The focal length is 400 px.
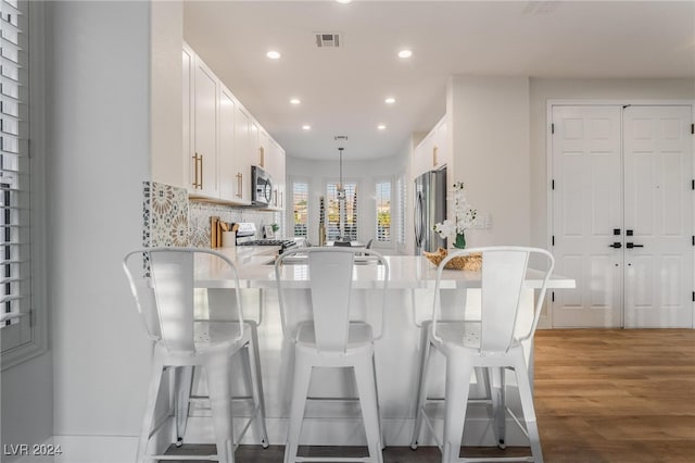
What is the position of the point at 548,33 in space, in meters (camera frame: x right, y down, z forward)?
(1.58, -1.55, 3.14)

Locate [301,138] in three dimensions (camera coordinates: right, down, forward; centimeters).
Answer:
(-79, -159, 686)

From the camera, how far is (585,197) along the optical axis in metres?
4.23

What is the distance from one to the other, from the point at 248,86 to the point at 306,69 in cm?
81

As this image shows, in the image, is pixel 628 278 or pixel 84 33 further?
pixel 628 278

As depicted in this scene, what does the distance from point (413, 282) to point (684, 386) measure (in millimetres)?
2530

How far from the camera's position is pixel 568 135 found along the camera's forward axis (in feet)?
13.8

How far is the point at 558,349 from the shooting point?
11.8 ft

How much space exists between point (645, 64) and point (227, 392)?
4593 millimetres

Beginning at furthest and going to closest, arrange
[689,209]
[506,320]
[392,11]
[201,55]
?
[689,209] > [201,55] > [392,11] > [506,320]

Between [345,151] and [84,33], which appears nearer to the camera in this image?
[84,33]

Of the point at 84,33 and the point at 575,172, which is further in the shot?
the point at 575,172

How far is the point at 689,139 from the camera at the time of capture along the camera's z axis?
166 inches

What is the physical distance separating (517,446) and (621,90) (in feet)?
13.0

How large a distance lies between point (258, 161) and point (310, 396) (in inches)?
129

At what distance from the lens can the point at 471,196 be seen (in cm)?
400

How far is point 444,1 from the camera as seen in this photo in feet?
8.75

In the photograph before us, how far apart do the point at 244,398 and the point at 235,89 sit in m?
3.38

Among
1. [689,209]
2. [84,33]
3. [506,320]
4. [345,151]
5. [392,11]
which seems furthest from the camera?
[345,151]

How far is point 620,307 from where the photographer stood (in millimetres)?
4246

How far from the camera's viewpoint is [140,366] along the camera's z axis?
6.35ft

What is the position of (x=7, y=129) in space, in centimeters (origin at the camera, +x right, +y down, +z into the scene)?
(-146, -43, 171)

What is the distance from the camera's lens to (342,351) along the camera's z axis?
1564mm
